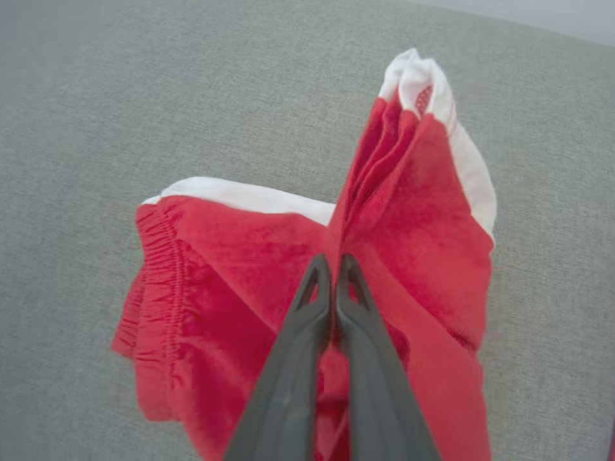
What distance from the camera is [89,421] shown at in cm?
19.0

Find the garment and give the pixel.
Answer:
[421,211]

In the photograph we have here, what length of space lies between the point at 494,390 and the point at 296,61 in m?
0.266

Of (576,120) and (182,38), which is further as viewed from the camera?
(182,38)

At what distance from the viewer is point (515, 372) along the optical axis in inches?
6.38

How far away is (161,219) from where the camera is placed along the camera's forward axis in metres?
0.160

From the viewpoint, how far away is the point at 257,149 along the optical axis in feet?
0.730

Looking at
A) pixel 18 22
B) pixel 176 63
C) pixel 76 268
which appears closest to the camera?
pixel 76 268

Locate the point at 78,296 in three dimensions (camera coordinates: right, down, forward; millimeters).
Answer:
(-140, 41, 206)

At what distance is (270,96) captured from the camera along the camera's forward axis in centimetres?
23.9

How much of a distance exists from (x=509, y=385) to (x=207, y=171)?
0.742ft

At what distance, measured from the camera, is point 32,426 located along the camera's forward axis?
19.6cm

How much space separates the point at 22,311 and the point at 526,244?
319 mm

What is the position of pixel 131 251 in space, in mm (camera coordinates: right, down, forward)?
(-109, 13, 209)

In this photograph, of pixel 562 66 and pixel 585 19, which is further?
pixel 585 19

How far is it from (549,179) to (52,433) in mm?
352

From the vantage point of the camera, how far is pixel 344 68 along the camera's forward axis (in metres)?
0.246

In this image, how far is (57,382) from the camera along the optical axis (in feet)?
0.648
